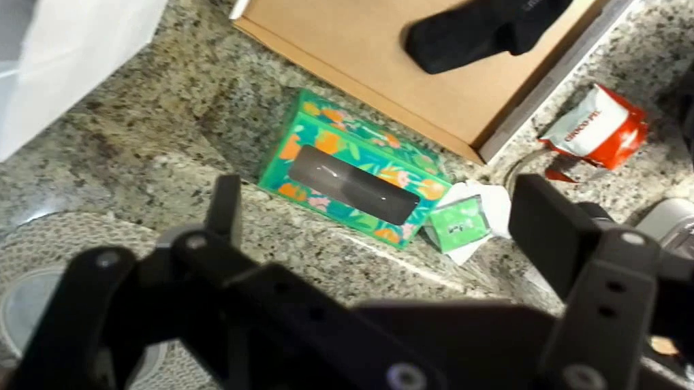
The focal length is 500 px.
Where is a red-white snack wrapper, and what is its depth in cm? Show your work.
Position in the image: (600, 128)
Edges: (574, 108), (626, 158)
Size in pixels = √((626 − 574)² + (158 − 108)²) = 72 px
Physical size ≈ 9.1 cm
Distance from the camera = focal length × physical size ÷ size in pixels = 500 × 9.1 ÷ 72 = 63.2 cm
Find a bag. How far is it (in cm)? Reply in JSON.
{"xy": [114, 16], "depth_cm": 47.4}
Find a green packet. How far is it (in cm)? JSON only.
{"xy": [460, 223], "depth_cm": 72.8}
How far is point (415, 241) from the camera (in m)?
0.740
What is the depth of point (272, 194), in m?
0.661
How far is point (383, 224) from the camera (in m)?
0.685
